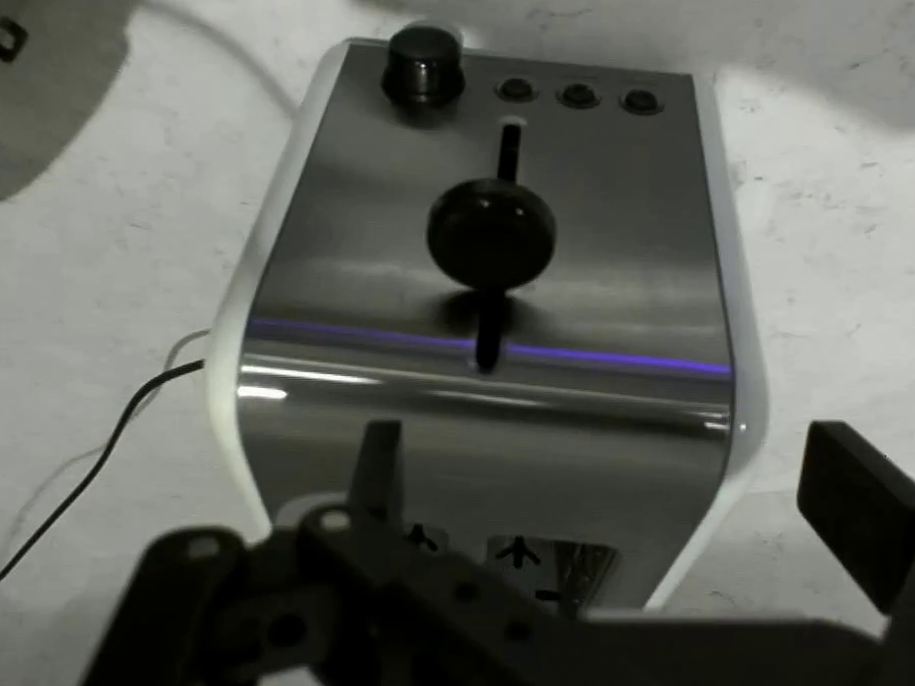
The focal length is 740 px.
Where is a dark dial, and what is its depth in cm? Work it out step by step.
Position in the image: (422, 68)
Edges: (385, 67), (462, 67)
Span in the image = 462 - 385 = 77 px
True span ≈ 2.6 cm
Depth = focal length · true span / span in the image = 740 · 2.6 / 77 = 25.0 cm
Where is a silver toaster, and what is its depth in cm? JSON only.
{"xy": [598, 304], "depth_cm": 20.8}
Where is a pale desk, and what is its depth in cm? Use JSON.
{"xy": [910, 282], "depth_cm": 37.9}
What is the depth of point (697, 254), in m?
0.221
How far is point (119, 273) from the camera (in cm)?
44.1
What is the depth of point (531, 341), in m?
0.199
